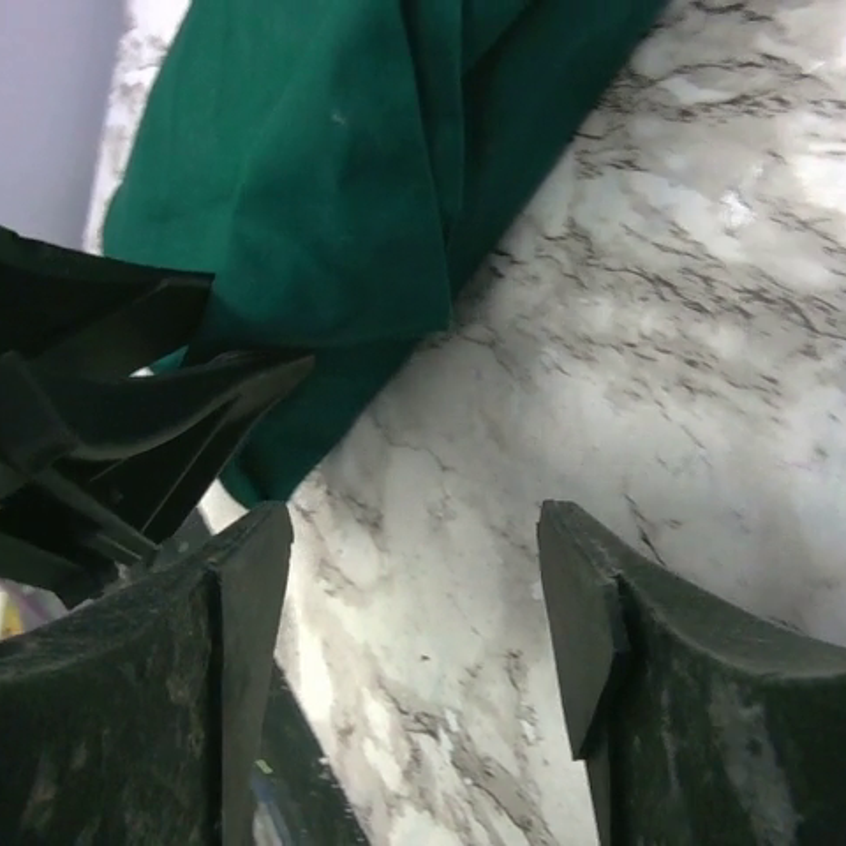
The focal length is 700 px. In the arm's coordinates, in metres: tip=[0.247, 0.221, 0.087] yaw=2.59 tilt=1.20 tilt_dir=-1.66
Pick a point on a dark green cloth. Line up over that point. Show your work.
Dark green cloth: pixel (339, 154)
Going straight down, the gripper lands at: (617, 506)
Error right in the image ≈ -0.024 m
Error up in the image ≈ 0.089 m
Image right, in the arm's axes = (cos(yaw), sin(yaw)) = (cos(2.59), sin(2.59)) = (-0.852, 0.524)
Image up, in the arm's axes = (-sin(yaw), cos(yaw)) = (-0.524, -0.852)
Move = error right * image right + error up * image up = -0.024 * (-0.852, 0.524) + 0.089 * (-0.524, -0.852) = (-0.026, -0.088) m
Goal = tip + move = (0.247, 0.221) + (-0.026, -0.088) = (0.221, 0.133) m
Distance to move = sqrt((-0.026)^2 + (-0.088)^2) = 0.092 m
Lined up to begin with (within 0.02 m)? 0.092 >= 0.02, so no
